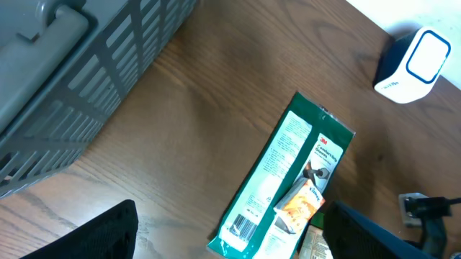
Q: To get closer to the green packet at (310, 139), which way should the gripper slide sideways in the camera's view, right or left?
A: right
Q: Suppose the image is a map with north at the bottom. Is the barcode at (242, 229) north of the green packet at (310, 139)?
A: yes
